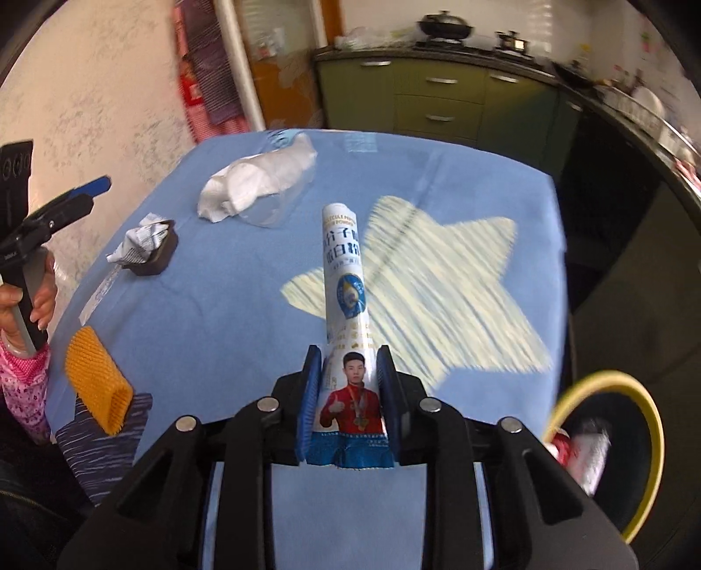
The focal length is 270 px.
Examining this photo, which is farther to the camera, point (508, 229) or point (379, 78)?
point (379, 78)

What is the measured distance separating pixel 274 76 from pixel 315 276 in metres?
1.112

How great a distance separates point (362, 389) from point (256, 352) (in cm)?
11.8

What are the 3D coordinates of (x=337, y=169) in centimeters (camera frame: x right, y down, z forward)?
(-1.2, -14.4, 30.6)

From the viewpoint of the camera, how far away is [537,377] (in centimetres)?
14.6

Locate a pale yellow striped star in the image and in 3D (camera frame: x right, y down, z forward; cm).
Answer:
(438,298), at (6.8, 0.8, 19.4)

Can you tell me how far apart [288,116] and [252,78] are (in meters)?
0.316

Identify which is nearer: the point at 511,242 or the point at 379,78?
the point at 511,242

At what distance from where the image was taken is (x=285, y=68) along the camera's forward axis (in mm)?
889

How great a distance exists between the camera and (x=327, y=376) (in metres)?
0.102

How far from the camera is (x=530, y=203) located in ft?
0.747

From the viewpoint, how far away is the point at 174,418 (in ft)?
0.521

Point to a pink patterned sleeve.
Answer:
[22, 386]

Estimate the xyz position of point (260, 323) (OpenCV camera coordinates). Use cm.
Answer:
(-6.7, 2.7, 20.1)

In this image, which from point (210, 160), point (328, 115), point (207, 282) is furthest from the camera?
point (328, 115)

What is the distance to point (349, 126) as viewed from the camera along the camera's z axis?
134.6cm

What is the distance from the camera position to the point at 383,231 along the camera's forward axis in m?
0.241

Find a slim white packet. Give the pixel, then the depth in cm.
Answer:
(346,281), 12.3 cm

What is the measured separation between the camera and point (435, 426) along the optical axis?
0.217 ft

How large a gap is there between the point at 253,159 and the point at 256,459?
0.352 metres
